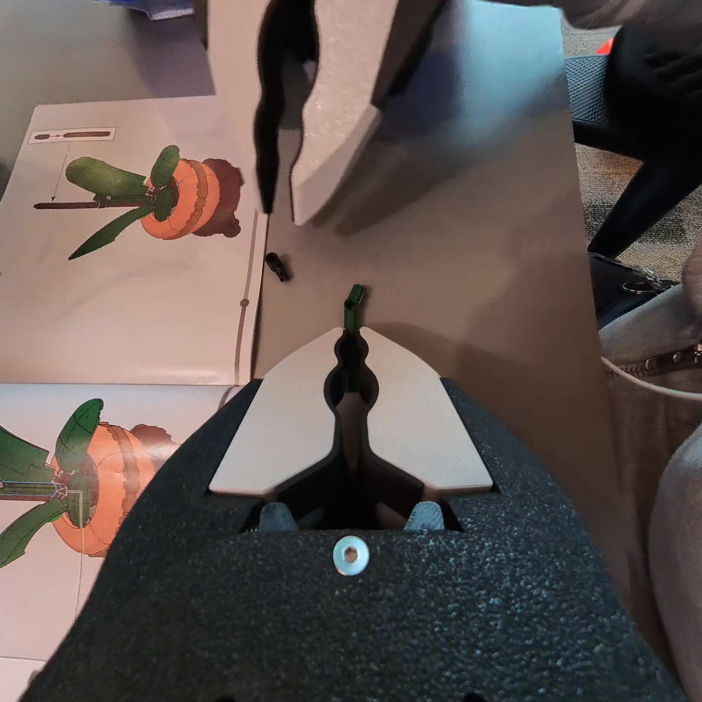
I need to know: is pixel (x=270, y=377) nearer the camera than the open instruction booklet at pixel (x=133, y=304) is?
yes
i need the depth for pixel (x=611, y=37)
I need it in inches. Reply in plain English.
The range from the camera to pixel (x=611, y=37) is 41.3 in.
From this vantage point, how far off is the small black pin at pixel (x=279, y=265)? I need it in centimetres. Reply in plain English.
Seen from the camera, the small black pin at pixel (x=279, y=265) lies at a depth of 16.0 cm.
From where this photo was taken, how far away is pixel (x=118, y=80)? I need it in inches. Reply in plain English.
The camera sees pixel (x=118, y=80) at a depth of 8.2 in.
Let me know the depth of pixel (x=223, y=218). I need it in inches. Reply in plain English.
From the lens, pixel (x=223, y=218) is about 6.9 in away.
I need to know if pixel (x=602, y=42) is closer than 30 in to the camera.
no
